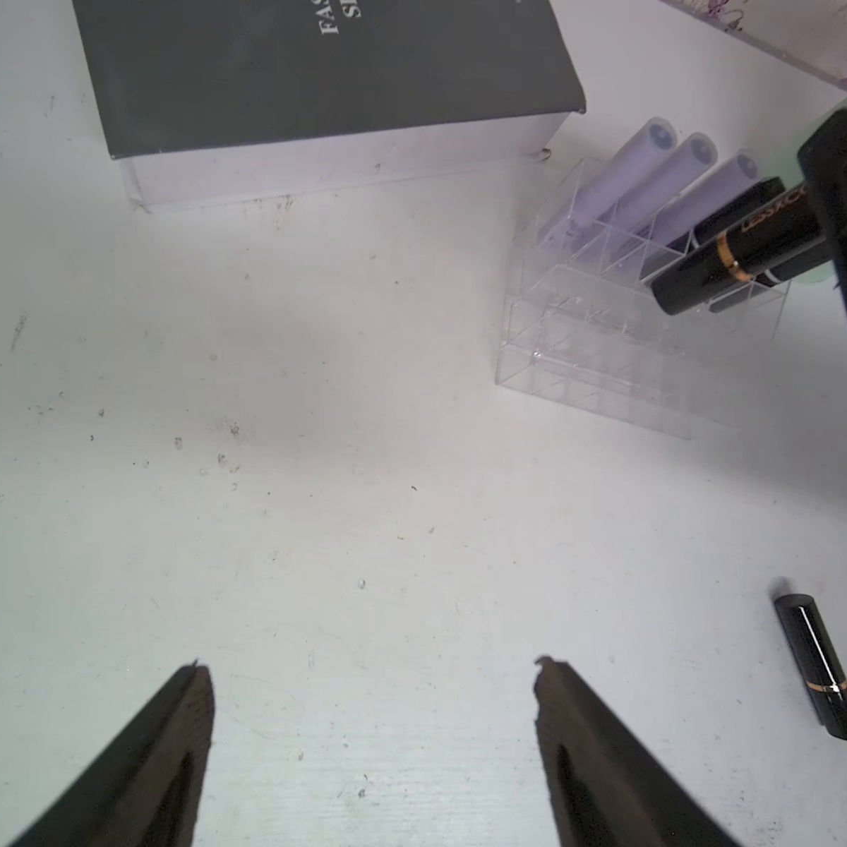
Query: What is the depth gap between the gripper fingertips and the organizer @ (588,368), along the approach direction only (m)? Format: JSON
Result: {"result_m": 0.222}
Query: Relative to my fingertips, how far to the side is the organizer @ (588,368) (m)? Format: JSON Count right as positive.
Result: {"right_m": 0.135}
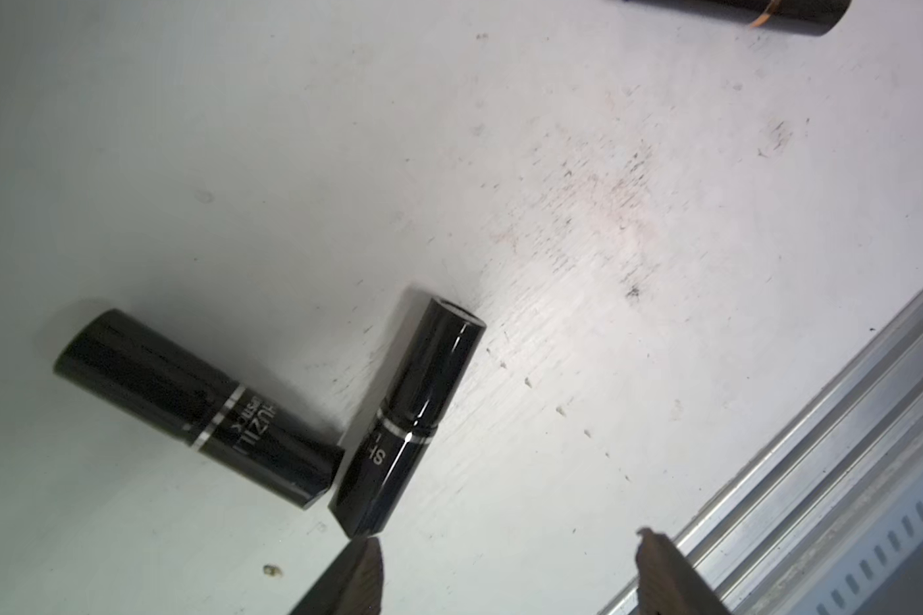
Query: What is the depth gap between the gripper fingertips and the black tube @ (408,426), along the approach direction only (m)? Format: JSON
Result: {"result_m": 0.045}
Query: Relative to my fingertips, how far to the side is the black tube @ (408,426) (m)? Format: JSON Count right as positive.
Result: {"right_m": -0.032}
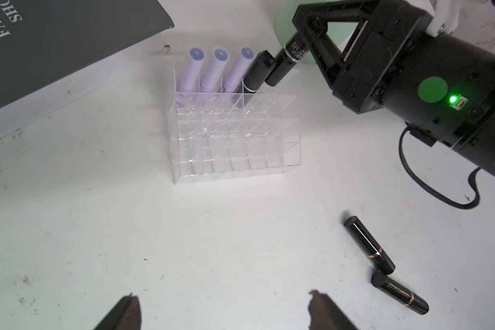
Query: What is the depth gap between the gripper fingertips and the seated black tube @ (256,74), along the approach direction only (m)? Format: JSON
Result: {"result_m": 0.211}
Query: Relative to my fingertips, how far to the side is the black lipstick @ (289,55) (m)? Format: JSON Use signs: + is right.
Result: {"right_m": 0.061}
